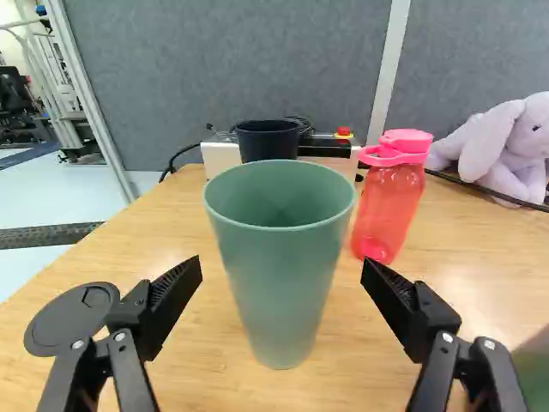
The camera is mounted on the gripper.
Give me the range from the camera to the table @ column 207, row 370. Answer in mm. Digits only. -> 184
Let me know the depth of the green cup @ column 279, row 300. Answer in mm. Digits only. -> 116
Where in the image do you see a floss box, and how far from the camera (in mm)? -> Not found.
